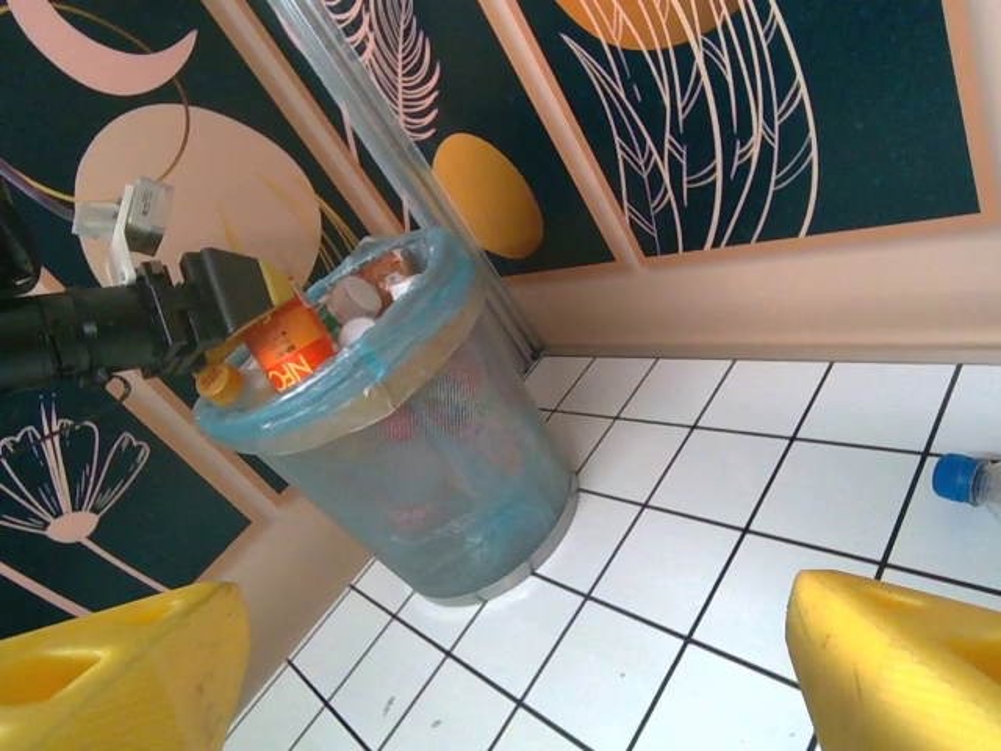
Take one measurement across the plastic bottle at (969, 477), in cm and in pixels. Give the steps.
Actual size ≈ 2.9 cm
Edge pixels: (965, 502), (974, 458)
Apparent size = √((974 - 965)² + (502 - 458)²) = 45 px
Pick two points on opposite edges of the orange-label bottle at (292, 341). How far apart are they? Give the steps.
Actual size ≈ 5.4 cm
Edge pixels: (259, 363), (321, 324)
Apparent size = √((321 - 259)² + (363 - 324)²) = 73 px
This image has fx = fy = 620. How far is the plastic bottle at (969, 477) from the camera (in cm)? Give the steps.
Depth = focal length · actual size / apparent size = 620 · 2.9 / 45 = 40.0 cm
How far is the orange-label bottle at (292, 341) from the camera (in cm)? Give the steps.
Depth = focal length · actual size / apparent size = 620 · 5.4 / 73 = 45.9 cm
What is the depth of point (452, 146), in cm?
75.5
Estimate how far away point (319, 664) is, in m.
0.64
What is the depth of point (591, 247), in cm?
73.2
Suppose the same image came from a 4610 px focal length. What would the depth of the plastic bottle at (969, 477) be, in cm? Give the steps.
Depth = focal length · actual size / apparent size = 4610 · 2.9 / 45 = 297.1 cm
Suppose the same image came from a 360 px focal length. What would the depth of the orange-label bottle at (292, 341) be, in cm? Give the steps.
Depth = focal length · actual size / apparent size = 360 · 5.4 / 73 = 26.6 cm
